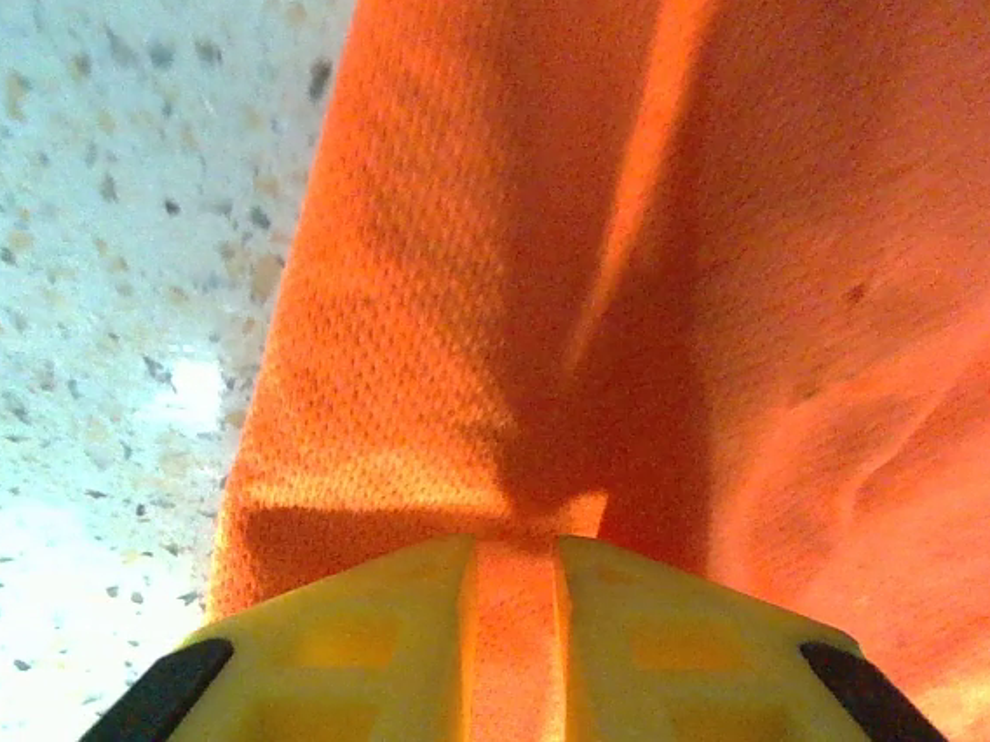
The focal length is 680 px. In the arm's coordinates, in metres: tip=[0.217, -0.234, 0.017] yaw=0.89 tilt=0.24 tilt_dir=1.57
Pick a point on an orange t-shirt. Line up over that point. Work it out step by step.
Orange t-shirt: at (522, 168)
Where the gripper would land: (506, 548)
Offset right in the image ~ 0.003 m
Offset up in the image ~ 0.054 m
Image right, in the arm's axes = (cos(yaw), sin(yaw)) = (cos(0.89), sin(0.89)) = (0.629, 0.777)
Image up, in the arm's axes = (-sin(yaw), cos(yaw)) = (-0.777, 0.629)
Move = offset right * image right + offset up * image up = 0.003 * (0.629, 0.777) + 0.054 * (-0.777, 0.629) = (-0.040, 0.036) m
Target = tip + move = (0.217, -0.234) + (-0.040, 0.036) = (0.177, -0.198) m
Length of the move = sqrt((-0.040)**2 + 0.036**2) = 0.054 m
Lined up already (within 0.02 m)? 0.054 >= 0.02, so no
